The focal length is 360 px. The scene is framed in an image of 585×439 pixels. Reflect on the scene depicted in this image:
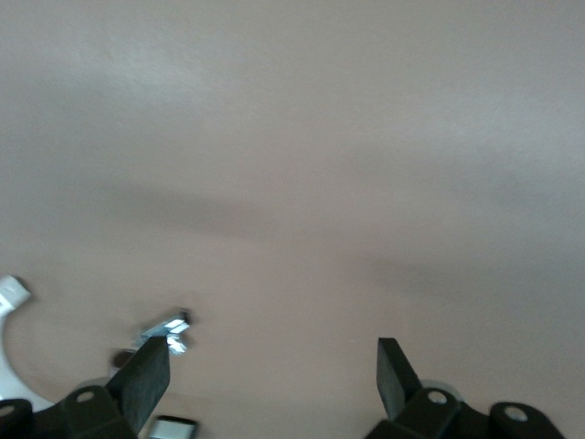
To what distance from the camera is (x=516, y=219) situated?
0.320 metres

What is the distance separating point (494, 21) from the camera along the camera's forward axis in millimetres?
277

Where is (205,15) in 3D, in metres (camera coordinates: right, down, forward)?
(-0.074, -0.170, 0.287)

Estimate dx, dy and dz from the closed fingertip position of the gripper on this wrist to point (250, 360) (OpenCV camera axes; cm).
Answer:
(-3.7, 8.4, 21.2)

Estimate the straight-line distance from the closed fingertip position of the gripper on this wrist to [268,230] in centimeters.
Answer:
18.0

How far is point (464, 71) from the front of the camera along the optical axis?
0.946 feet

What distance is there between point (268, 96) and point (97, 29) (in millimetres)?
153

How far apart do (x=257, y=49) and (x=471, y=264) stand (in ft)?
0.895

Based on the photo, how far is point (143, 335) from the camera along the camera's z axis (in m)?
0.360

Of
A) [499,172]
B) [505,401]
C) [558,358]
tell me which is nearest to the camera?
[499,172]

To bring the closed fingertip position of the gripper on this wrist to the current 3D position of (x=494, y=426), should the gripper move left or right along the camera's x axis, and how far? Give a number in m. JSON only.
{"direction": "right", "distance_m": 0.064}

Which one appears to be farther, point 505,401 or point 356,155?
point 505,401

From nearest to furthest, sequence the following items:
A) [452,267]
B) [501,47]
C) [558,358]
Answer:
[501,47]
[452,267]
[558,358]

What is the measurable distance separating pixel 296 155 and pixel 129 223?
0.174 meters

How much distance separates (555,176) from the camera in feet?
1.009

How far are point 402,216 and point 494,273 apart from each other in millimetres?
107

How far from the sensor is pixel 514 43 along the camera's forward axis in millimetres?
281

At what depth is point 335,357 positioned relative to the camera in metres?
0.370

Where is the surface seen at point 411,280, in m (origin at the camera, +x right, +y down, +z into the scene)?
(0.112, 0.055, 0.341)

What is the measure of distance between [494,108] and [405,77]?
3.16 inches

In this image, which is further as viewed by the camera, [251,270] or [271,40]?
[251,270]

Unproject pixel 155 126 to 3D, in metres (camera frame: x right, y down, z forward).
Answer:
(-0.124, -0.086, 0.313)

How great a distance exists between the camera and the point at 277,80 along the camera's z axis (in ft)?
0.976

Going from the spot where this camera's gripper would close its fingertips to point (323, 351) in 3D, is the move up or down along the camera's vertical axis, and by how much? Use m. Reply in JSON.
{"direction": "down", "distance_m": 0.071}

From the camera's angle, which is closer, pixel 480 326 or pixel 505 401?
pixel 480 326

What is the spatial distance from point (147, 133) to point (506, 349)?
1.337ft

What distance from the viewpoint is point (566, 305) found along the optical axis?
0.341 metres
